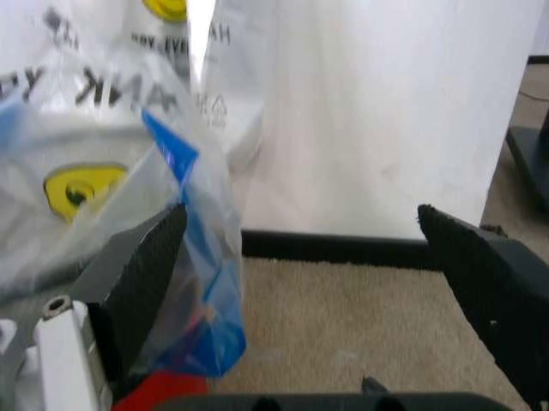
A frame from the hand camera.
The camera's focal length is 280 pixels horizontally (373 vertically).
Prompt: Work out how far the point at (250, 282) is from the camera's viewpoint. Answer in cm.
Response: Around 54.7 cm.

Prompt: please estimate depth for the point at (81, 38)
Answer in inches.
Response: 9.5 in.

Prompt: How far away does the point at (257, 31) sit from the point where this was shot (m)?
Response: I'd estimate 0.346 m.

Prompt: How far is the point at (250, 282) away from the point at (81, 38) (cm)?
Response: Looks like 39.8 cm.

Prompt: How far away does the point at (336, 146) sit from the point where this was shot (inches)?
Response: 19.3 in from the camera.

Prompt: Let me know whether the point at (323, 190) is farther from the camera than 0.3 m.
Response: Yes

